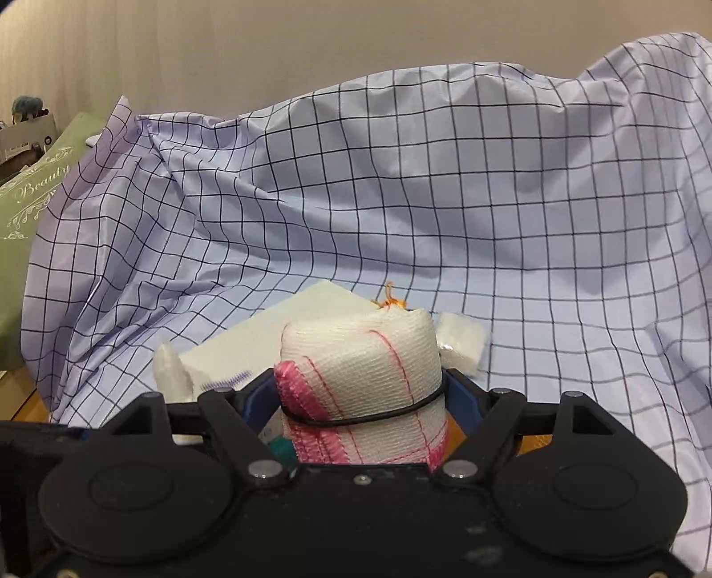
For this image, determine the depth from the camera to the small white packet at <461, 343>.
Maybe 28.6 cm.

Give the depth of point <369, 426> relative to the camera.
That's 11.4 cm.

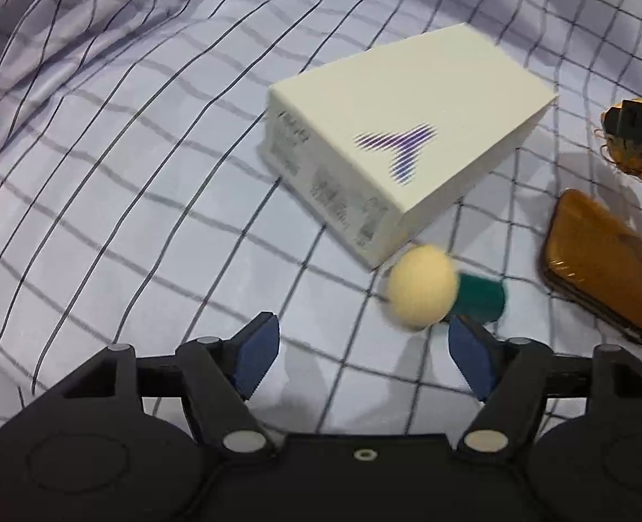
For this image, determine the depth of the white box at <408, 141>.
Maybe 18.1 cm.

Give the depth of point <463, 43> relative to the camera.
That's 24.1 cm.

